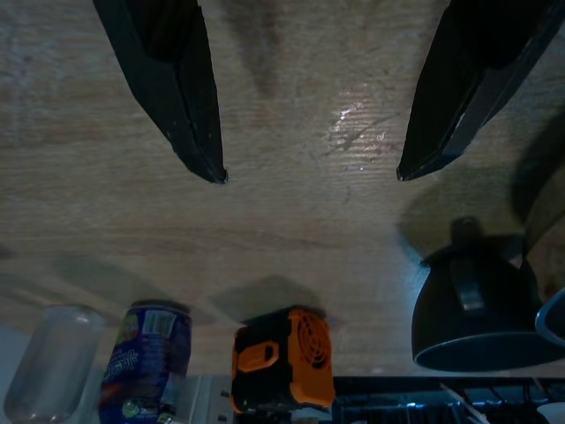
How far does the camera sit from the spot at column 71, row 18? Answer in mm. 136 millimetres
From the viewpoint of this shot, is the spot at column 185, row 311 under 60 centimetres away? yep
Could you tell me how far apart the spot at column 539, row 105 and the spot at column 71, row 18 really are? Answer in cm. 20.2 centimetres
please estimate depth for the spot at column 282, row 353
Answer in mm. 316 millimetres
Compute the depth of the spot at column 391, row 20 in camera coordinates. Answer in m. 0.132 metres
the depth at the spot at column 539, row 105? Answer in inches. 6.1 inches
